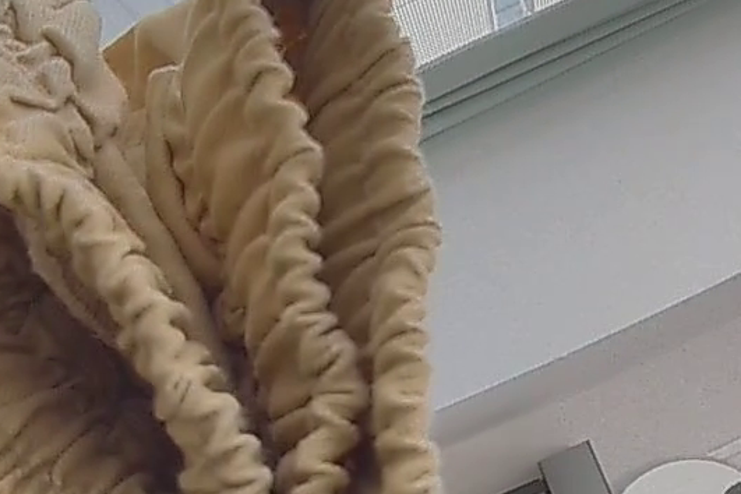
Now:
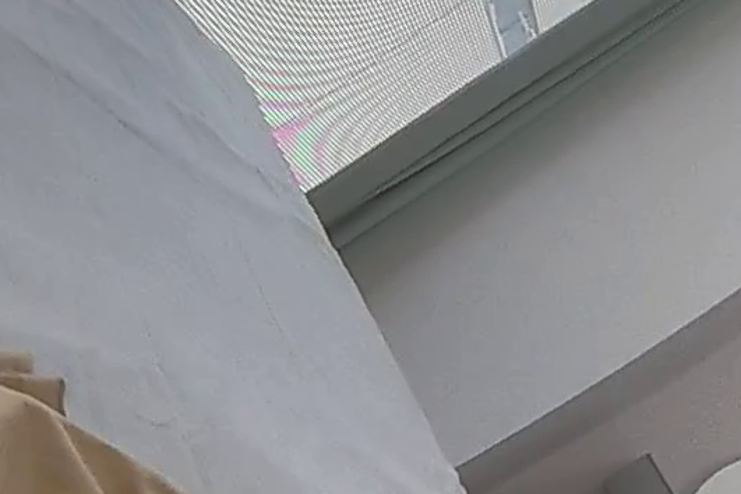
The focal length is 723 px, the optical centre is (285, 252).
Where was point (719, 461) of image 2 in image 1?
[654, 460]
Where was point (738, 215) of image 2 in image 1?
[708, 221]
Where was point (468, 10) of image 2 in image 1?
out of view
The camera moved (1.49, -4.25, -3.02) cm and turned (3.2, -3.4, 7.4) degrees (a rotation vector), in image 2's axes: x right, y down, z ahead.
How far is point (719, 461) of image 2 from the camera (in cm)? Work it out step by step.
In image 1: (654, 460)
Lens distortion: too large to triangulate
Estimated depth ≈ 222.4 cm
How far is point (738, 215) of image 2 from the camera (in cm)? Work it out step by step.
In image 1: (708, 221)
Lens distortion: too large to triangulate
Estimated depth ≈ 178.1 cm
